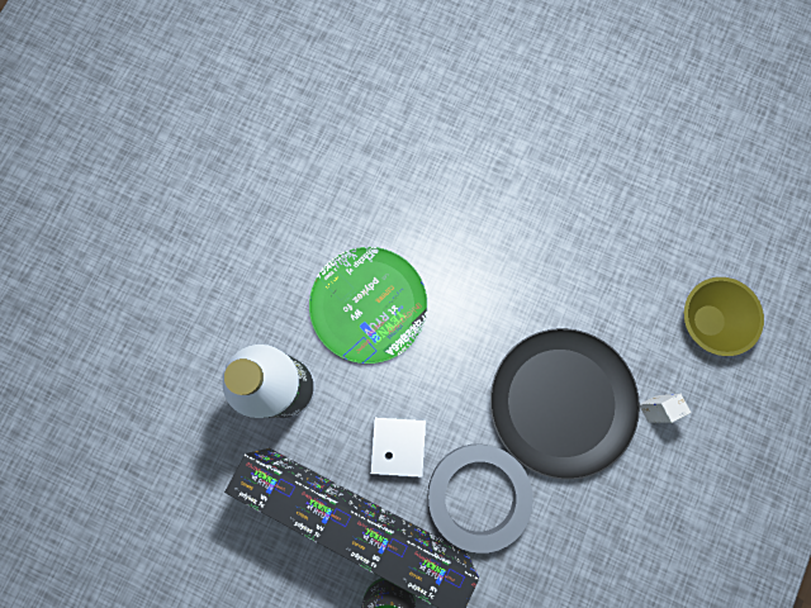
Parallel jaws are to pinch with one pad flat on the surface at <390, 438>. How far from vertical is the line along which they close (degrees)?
0°

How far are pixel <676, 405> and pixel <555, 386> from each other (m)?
0.127 metres

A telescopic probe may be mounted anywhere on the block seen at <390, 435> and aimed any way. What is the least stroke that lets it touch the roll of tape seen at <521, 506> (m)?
0.010 metres

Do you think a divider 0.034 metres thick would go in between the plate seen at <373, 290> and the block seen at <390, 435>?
yep

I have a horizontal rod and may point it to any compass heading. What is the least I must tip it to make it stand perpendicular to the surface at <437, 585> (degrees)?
90°

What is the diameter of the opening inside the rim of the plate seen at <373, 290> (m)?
0.133 metres

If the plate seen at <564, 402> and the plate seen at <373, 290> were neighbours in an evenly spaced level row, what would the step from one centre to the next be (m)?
0.245 metres

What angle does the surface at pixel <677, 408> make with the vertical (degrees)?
90°

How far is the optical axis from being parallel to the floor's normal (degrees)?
10°

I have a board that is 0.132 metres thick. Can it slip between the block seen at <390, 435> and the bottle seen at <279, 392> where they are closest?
nope

